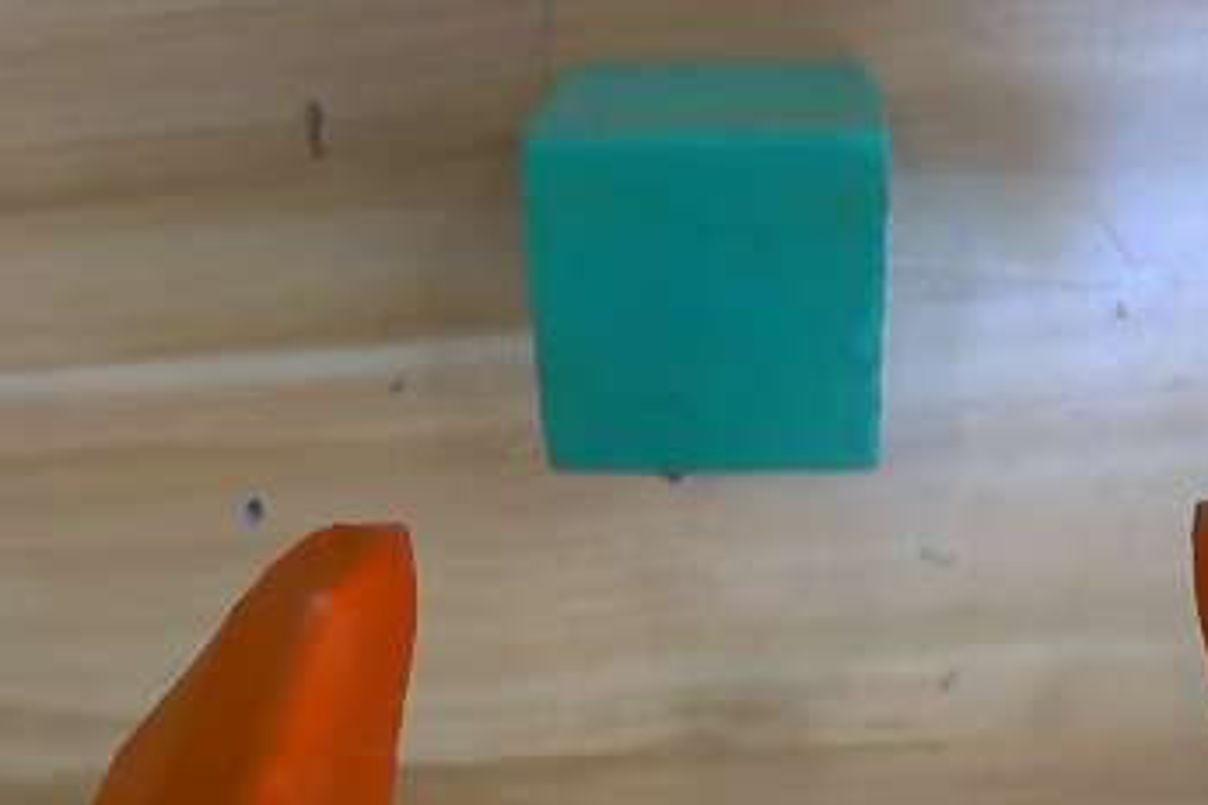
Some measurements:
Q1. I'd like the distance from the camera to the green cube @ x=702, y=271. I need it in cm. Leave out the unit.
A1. 15.3

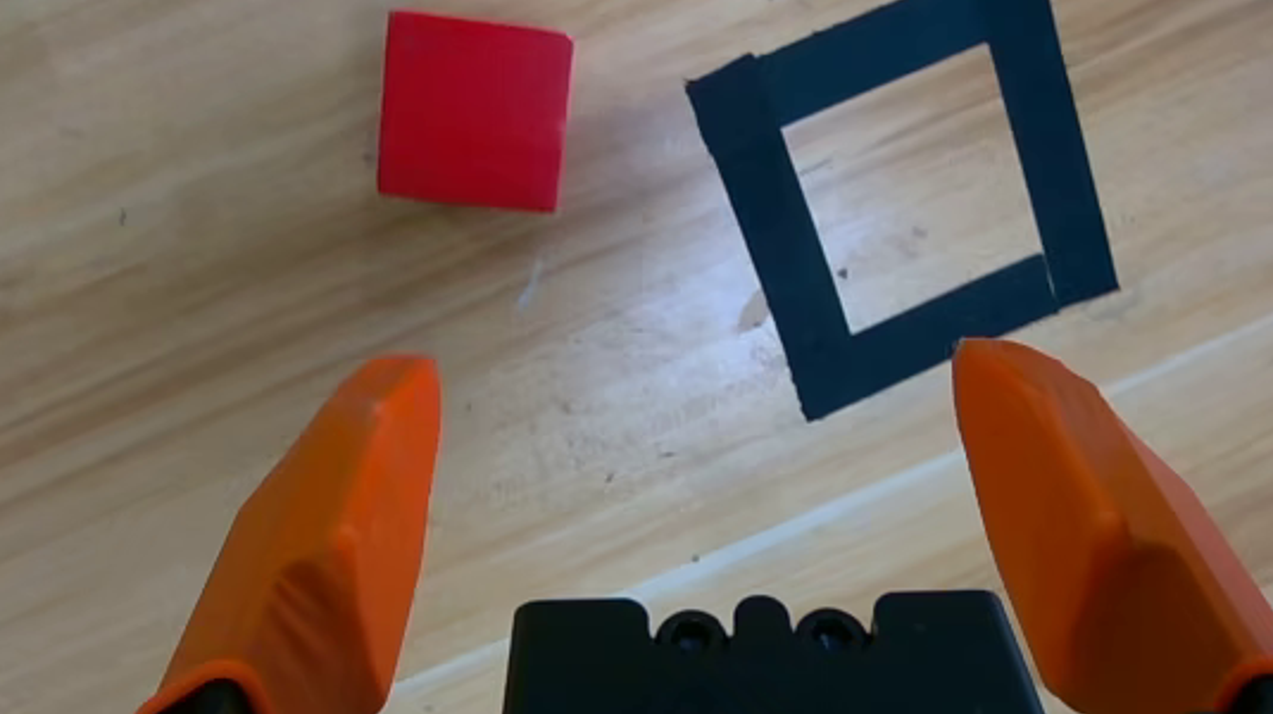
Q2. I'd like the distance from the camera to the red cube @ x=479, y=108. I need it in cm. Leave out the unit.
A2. 20.4

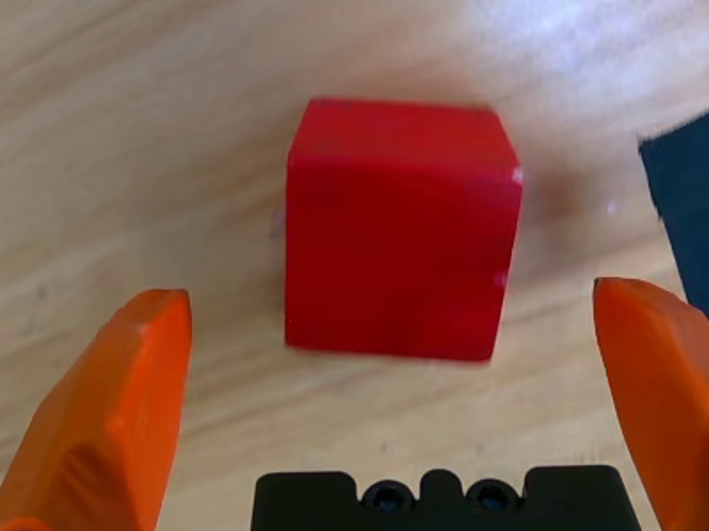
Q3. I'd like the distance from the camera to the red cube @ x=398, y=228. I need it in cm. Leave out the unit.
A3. 12.1

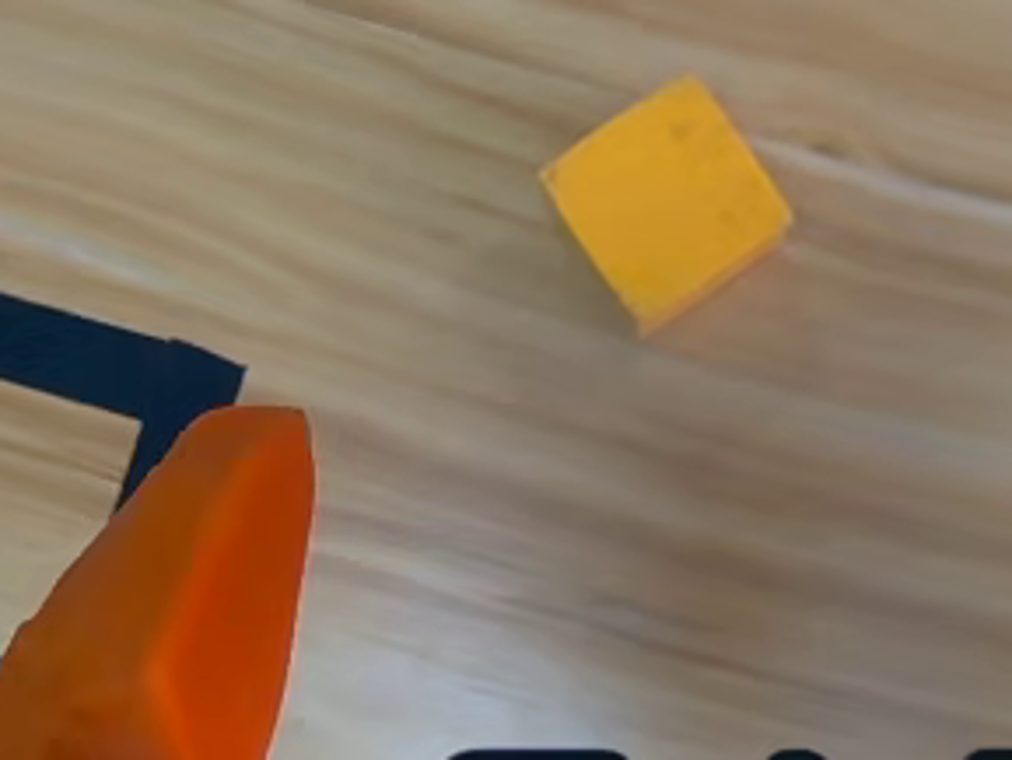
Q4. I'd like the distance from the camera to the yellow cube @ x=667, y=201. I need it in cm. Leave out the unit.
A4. 28.6

